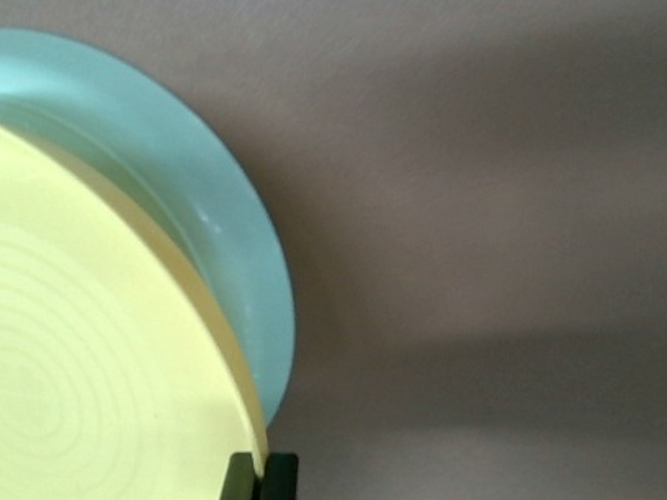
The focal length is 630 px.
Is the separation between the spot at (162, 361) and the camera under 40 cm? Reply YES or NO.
YES
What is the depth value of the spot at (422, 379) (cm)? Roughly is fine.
Approximately 20 cm
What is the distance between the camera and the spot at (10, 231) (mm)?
Approximately 165 mm
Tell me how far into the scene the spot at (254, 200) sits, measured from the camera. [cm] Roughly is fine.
Approximately 18 cm
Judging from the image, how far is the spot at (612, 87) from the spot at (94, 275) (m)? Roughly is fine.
Approximately 0.14 m
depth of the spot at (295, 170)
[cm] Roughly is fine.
Approximately 18 cm
